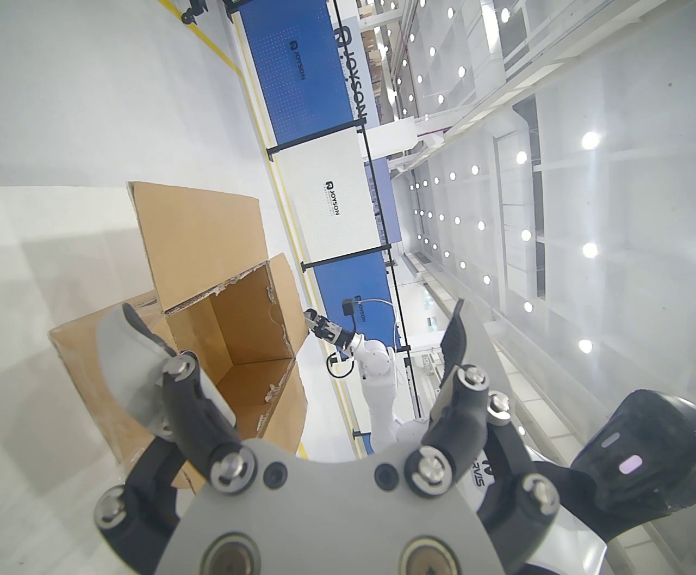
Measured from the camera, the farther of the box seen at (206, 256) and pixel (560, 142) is pixel (560, 142).
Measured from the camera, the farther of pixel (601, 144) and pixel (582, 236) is pixel (582, 236).
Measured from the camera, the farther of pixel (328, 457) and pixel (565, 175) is pixel (565, 175).
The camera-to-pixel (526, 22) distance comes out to 12.3 feet.
